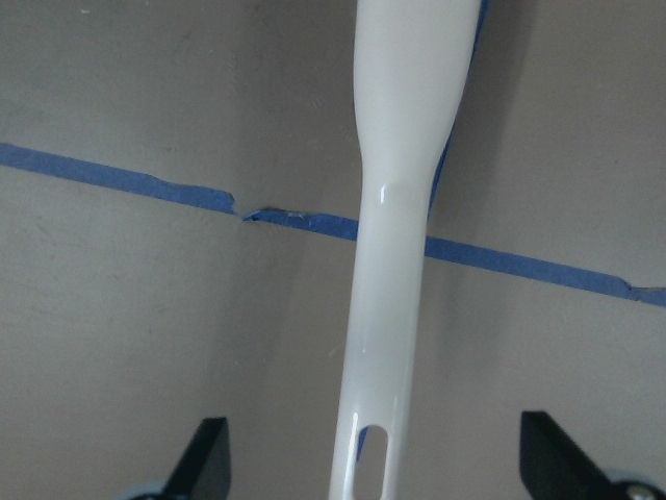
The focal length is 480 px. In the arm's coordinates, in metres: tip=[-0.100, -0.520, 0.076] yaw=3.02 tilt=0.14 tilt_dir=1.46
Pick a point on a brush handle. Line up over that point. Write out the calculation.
Brush handle: pixel (412, 47)
Where the gripper would land: (371, 425)
Error right in the picture ≈ 0.017 m
Error up in the picture ≈ 0.120 m
Picture right, in the arm's axes = (cos(yaw), sin(yaw)) = (cos(3.02), sin(3.02)) = (-0.993, 0.121)
Picture up, in the arm's axes = (-sin(yaw), cos(yaw)) = (-0.121, -0.993)
Move = error right × picture right + error up × picture up = 0.017 × (-0.993, 0.121) + 0.120 × (-0.121, -0.993) = (-0.031, -0.117) m
Target = tip + move = (-0.100, -0.520) + (-0.031, -0.117) = (-0.131, -0.637) m
Length of the move = √((-0.031)² + (-0.117)²) = 0.121 m
Already lined up (within 0.02 m)? 0.121 ≥ 0.02, so no
